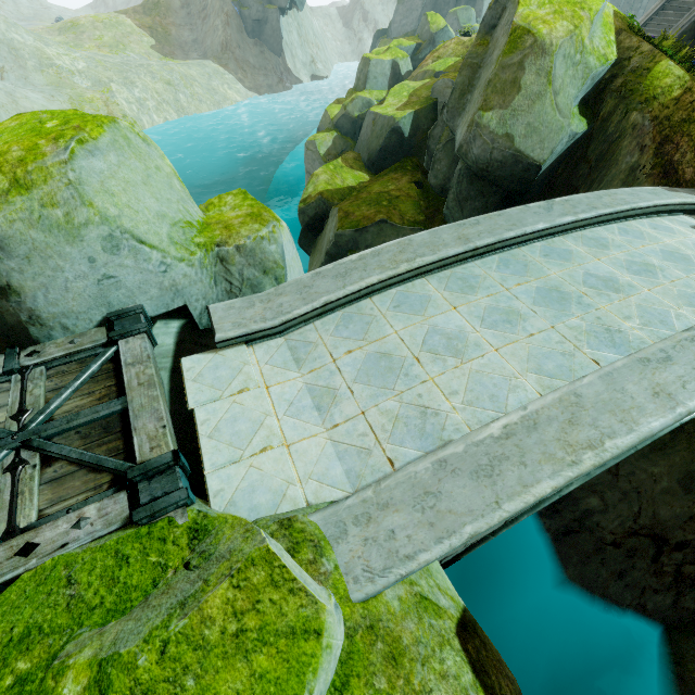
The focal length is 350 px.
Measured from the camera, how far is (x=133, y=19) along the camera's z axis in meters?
45.0

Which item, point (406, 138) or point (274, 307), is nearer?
point (274, 307)

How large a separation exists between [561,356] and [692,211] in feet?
21.2

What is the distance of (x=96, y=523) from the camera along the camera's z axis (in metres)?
3.01

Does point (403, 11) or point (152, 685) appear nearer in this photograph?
point (152, 685)

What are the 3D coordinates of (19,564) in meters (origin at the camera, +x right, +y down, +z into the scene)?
(-2.64, 1.74, 2.80)

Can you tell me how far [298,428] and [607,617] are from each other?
36.3ft

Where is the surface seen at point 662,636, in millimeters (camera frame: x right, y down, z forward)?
(7901, 7248, 8703)

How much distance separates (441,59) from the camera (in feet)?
66.8

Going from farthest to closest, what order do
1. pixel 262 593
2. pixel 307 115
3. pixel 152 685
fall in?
pixel 307 115, pixel 262 593, pixel 152 685

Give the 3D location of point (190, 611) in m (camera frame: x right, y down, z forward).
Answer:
(-0.92, 1.55, 2.04)

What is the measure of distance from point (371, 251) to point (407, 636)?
4.49 meters

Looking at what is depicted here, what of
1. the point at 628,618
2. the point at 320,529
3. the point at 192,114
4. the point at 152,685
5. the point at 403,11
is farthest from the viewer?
the point at 403,11

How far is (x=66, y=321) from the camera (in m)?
4.55

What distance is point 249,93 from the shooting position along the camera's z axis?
45656 millimetres

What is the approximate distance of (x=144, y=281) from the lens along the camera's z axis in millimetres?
4863

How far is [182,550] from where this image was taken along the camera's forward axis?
2.84 meters

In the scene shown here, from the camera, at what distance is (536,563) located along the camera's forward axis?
1012 cm

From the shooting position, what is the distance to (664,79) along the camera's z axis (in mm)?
8359

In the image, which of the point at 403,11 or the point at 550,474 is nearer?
the point at 550,474

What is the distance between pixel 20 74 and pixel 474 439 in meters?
48.5

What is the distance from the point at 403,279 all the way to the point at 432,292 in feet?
1.55

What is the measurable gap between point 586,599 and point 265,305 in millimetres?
11443
